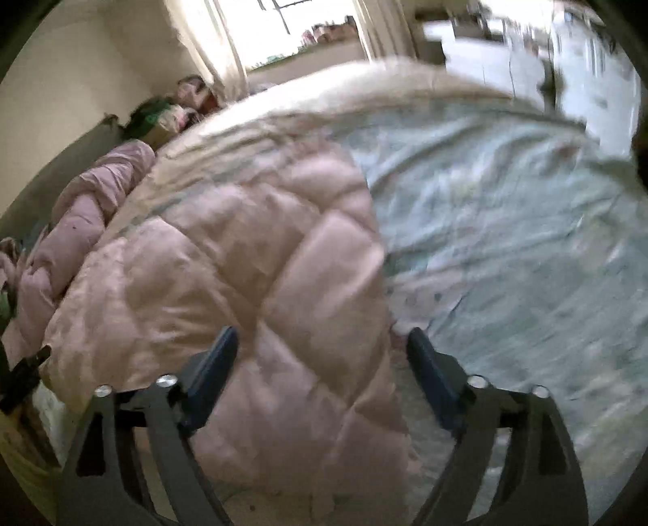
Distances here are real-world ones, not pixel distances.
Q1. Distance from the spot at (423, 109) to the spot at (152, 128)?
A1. around 198.1 centimetres

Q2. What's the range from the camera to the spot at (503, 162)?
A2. around 24.3 centimetres

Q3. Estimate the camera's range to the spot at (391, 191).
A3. around 26.8 centimetres

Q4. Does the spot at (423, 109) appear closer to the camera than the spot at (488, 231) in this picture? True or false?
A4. false

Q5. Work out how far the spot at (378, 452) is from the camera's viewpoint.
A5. around 12.7 centimetres

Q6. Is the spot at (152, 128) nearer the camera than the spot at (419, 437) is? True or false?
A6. false

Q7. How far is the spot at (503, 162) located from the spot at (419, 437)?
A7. around 32.6 centimetres

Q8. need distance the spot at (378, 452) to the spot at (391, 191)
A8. around 25.5 centimetres

